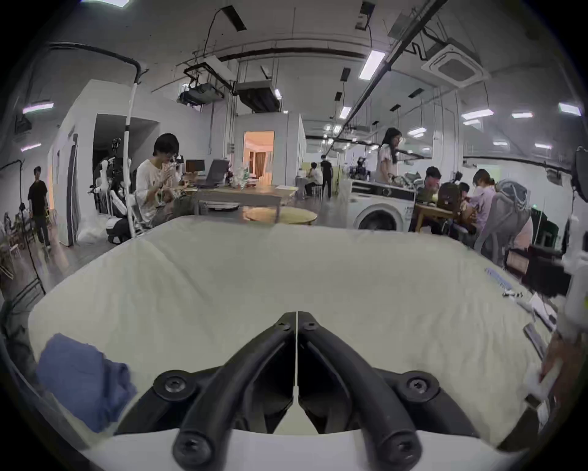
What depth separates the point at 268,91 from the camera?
12.200ft

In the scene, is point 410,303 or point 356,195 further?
point 356,195

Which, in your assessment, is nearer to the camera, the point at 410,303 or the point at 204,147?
the point at 410,303

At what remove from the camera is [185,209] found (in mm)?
1333

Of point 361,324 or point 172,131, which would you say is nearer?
point 361,324

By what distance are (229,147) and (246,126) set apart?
1.11 metres

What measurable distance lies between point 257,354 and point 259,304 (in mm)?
328

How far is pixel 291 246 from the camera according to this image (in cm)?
72.3

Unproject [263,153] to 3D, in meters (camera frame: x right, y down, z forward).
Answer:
(-1.087, -2.913, 5.671)

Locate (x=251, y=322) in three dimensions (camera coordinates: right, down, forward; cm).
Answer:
(-8.6, 17.5, 32.0)

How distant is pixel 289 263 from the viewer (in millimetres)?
576

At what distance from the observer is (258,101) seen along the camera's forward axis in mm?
4081

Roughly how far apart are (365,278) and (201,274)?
494 mm

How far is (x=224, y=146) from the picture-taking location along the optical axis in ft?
16.32

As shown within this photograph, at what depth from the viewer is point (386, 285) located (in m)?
0.45

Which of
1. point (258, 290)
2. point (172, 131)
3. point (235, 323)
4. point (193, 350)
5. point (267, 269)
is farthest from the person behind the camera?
point (172, 131)

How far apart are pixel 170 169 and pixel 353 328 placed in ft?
5.60

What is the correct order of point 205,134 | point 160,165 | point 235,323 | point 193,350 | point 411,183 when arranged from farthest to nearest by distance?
1. point 205,134
2. point 411,183
3. point 160,165
4. point 235,323
5. point 193,350

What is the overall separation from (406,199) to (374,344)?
128.2cm

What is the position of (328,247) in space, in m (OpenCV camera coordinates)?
(0.146, 0.050, 0.735)

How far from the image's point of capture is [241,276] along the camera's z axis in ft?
1.57

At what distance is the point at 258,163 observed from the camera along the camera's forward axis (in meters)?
5.79

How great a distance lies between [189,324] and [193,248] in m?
0.42
